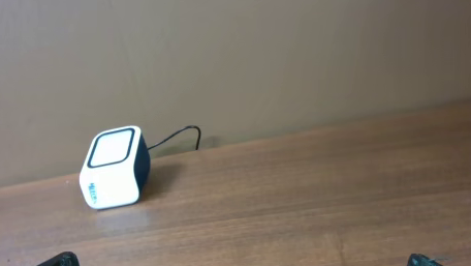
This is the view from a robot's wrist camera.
### Suppose I mirror this picture across its vertical axis. Would the white barcode scanner then appear on the right or left?
right

### To set a sponge in the same half of the image as the white barcode scanner, should the robot put it in the right or left half?
left

